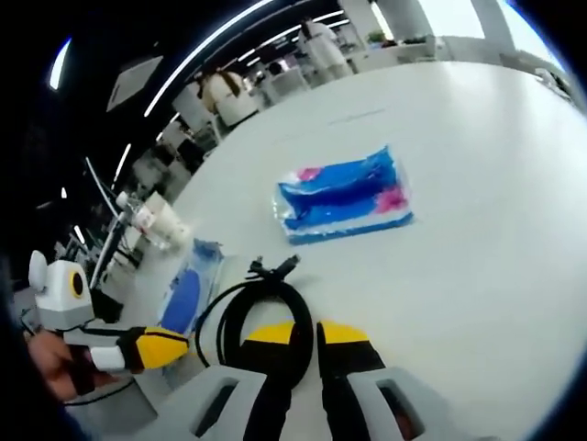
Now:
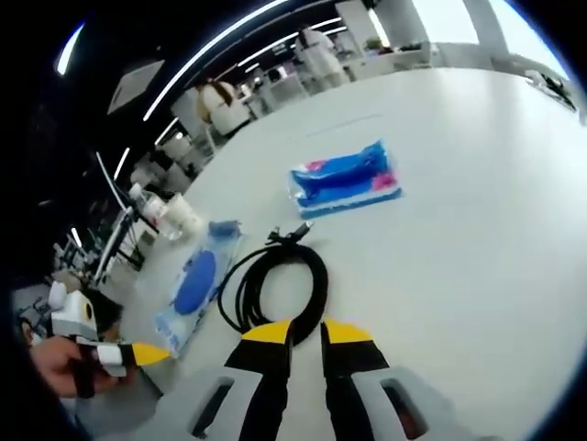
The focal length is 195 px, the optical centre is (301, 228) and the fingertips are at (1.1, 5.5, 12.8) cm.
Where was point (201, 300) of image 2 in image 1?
[185, 327]
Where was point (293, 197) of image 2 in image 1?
[280, 217]
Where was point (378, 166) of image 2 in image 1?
[384, 180]
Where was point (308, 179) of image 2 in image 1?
[298, 195]
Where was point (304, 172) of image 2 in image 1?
[295, 184]
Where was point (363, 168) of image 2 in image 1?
[366, 182]
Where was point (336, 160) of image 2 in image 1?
[334, 167]
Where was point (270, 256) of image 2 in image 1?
[250, 292]
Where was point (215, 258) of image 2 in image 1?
[199, 279]
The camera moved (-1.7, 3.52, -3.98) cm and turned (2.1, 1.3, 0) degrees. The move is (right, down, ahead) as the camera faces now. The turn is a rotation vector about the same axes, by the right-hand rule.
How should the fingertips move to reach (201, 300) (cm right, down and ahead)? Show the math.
Same point in image 1: (185, 327)
Lens distortion: too large to triangulate
Depth ~ 22.2 cm
Right of the camera ~ -13.4 cm
Down from the camera ~ 9.6 cm
From the fingertips = (right, down, depth) - fingertips = (-13.4, 9.6, 22.2) - (1.1, 5.5, 12.8) = (-14.5, 4.1, 9.4) cm
Is that point where the fingertips would close? no
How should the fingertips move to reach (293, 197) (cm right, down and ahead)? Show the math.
Same point in image 1: (280, 217)
Lens distortion: small
With the camera's turn undone = (280, 217) rotated by (-2.1, -1.3, 0) degrees = (276, 224)
Parallax in y = 224 - 197 = 27 px
Pixels from centre = 224 - 228 = -4 px
Depth = (focal length * move down - pixels from centre * move ahead) / parallax = (195 * 3.52 - (-4) * (-3.98)) / 27 = (686.4 - 15.92) / 27 = 670.48 / 27 = 24.8 cm
Right of the camera = (x - centre x) * depth / focal length = (293 - 301) * 24.8 / 195 = -1.0 cm
Down from the camera = (y - centre y) * depth / focal length = (197 - 228) * 24.8 / 195 = -3.9 cm
From the fingertips = (right, down, depth) - fingertips = (-1.0, -3.9, 24.8) - (1.1, 5.5, 12.8) = (-2.1, -9.4, 12.0) cm
Is that point where the fingertips would close? no
